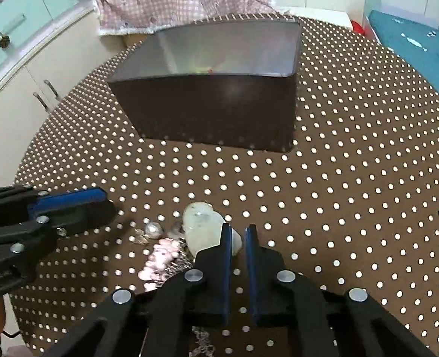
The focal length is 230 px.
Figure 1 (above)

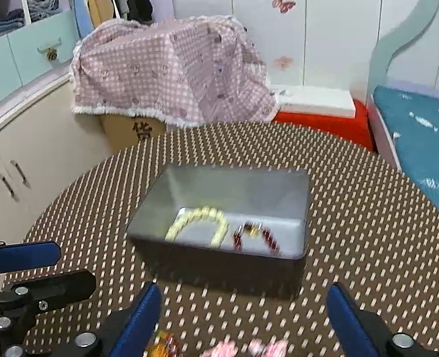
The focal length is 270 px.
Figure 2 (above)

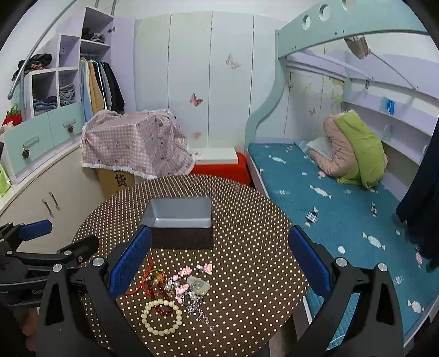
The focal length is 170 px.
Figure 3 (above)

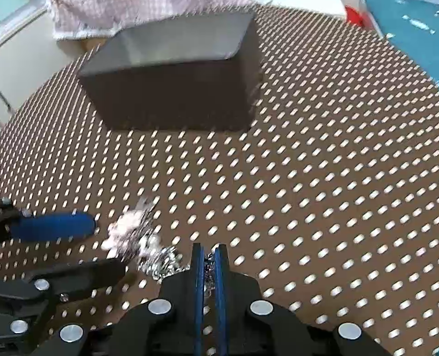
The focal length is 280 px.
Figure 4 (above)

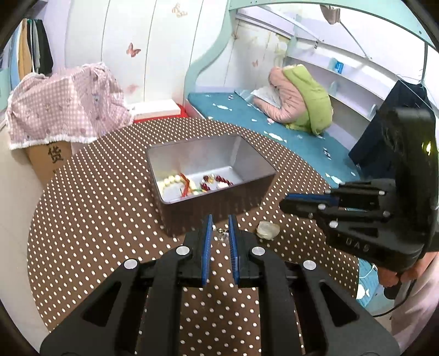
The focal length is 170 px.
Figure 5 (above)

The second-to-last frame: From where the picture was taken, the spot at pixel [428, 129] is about 0.186 metres away.
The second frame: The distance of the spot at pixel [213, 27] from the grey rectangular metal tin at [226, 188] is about 1.063 metres.
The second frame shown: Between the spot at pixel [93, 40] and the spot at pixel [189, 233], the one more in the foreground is the spot at pixel [189, 233].
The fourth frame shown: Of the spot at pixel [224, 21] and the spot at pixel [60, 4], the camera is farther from the spot at pixel [60, 4].
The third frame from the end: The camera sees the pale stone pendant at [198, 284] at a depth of 0.249 metres.
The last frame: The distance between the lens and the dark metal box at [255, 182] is 0.187 metres.
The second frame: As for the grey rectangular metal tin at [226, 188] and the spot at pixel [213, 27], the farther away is the spot at pixel [213, 27].
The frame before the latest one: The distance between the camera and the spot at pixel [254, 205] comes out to 0.179 metres.
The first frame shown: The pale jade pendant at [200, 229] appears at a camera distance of 0.129 metres.
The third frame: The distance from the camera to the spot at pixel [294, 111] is 1.529 metres.
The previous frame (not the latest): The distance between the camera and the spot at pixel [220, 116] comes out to 0.213 metres.
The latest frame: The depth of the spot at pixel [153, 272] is 0.064 metres.
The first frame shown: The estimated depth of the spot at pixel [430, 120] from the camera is 0.152 metres.
